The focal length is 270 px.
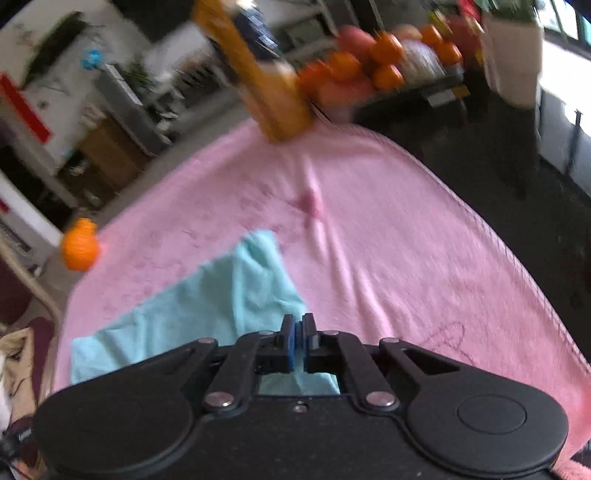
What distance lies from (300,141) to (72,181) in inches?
100.92

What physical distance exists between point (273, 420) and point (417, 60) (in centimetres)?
41.9

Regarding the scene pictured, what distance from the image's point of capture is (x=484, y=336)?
0.483ft

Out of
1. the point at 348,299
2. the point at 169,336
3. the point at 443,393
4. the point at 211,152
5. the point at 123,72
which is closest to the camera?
the point at 443,393

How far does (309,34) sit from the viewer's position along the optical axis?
5.355 ft

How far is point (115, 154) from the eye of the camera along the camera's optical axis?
176.5 centimetres

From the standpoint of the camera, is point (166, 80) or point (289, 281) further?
point (166, 80)

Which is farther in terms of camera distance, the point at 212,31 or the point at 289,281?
the point at 212,31

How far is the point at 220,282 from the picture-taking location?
253mm

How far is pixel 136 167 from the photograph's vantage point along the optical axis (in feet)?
6.30

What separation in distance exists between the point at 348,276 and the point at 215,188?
0.28 metres

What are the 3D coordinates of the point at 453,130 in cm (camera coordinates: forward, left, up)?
(27.1, -18.4, 15.1)

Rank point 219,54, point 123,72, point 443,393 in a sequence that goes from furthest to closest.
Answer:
point 123,72, point 219,54, point 443,393

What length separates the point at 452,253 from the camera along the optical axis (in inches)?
7.53

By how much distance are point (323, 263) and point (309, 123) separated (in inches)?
10.30

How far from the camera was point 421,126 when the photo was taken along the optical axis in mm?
297

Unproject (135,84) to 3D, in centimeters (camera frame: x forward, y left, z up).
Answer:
(161.0, 134.8, 138.6)

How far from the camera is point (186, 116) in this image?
193.4 centimetres

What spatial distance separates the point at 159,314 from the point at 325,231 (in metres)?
0.21

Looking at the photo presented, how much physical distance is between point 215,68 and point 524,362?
2.33 m

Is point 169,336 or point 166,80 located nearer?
point 169,336

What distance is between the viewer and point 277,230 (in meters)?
0.29

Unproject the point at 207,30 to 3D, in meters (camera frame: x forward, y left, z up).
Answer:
(0.259, 0.125, 0.301)
